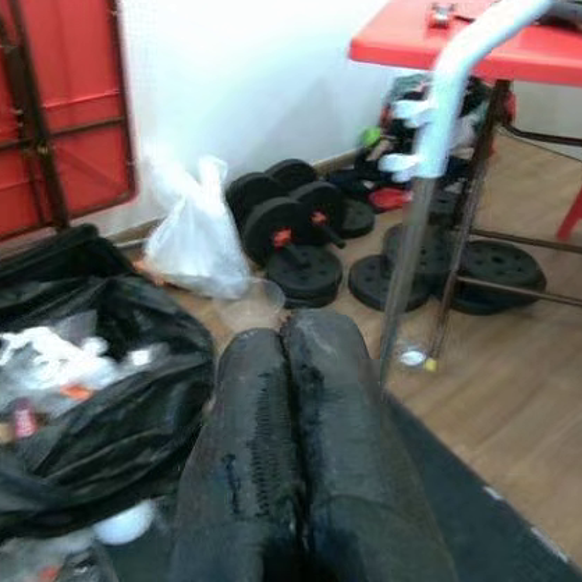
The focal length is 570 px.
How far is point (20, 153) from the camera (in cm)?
124.1
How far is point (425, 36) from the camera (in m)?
0.884
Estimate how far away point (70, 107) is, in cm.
127.5
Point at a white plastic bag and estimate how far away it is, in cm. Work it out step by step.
Pixel: (195, 251)
Endpoints: (197, 180), (197, 291)
Span in pixels = 291 - 180 = 111 px
Actual span ≈ 28.3 cm
Distance = focal length × actual span / span in pixels = 570 × 28.3 / 111 = 145.3 cm
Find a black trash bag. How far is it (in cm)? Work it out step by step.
Pixel: (114, 450)
Endpoints: (23, 286), (85, 523)
Span in pixels = √((85 - 23)² + (523 - 286)²) = 245 px
Actual span ≈ 42.2 cm
Distance = focal length × actual span / span in pixels = 570 × 42.2 / 245 = 98.2 cm
